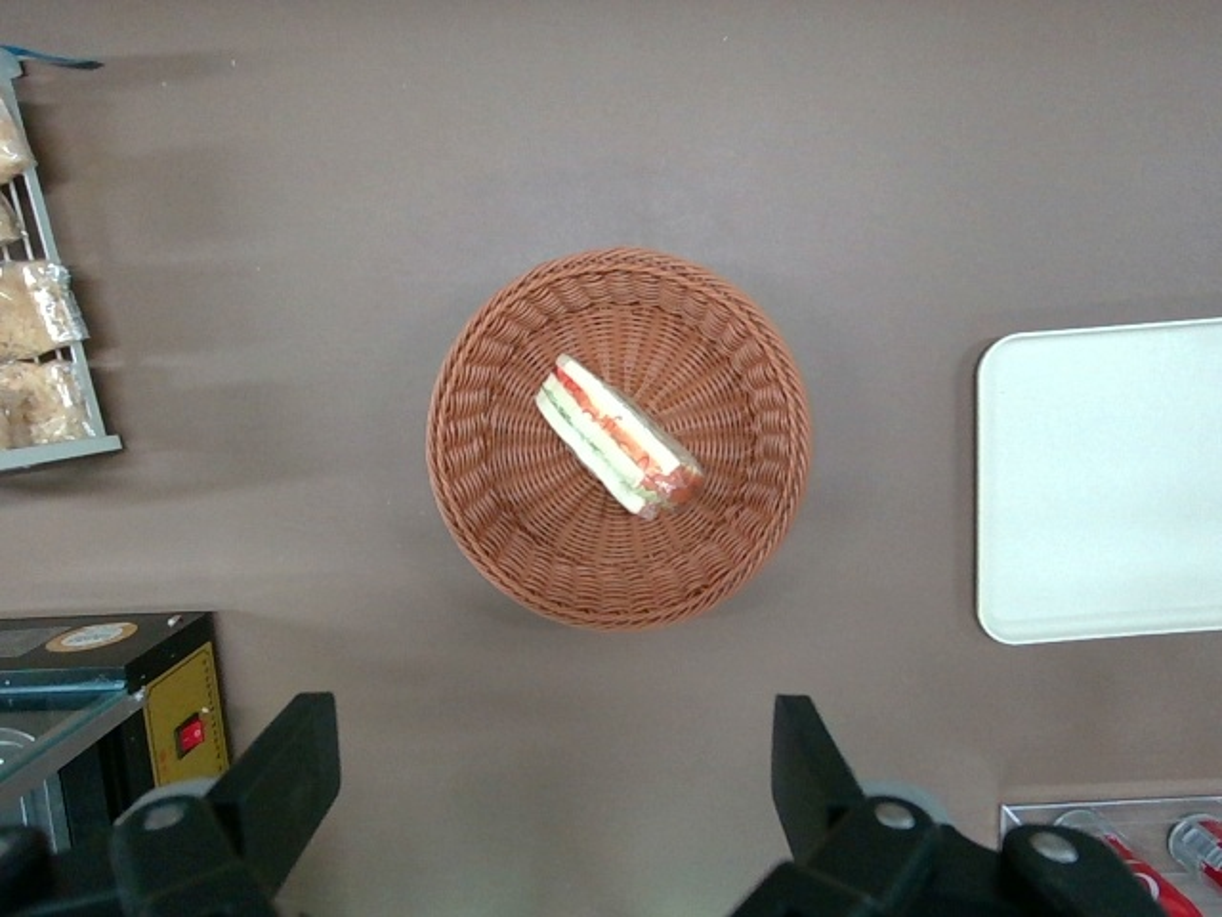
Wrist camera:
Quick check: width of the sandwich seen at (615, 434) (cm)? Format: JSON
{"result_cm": 6}
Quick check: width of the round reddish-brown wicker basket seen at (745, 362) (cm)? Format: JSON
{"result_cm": 29}
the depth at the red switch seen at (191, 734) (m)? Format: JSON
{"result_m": 0.60}
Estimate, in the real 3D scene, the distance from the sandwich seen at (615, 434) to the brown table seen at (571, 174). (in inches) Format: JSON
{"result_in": 9}
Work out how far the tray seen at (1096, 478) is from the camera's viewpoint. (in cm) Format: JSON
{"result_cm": 62}
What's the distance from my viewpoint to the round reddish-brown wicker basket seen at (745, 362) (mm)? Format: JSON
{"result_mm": 579}
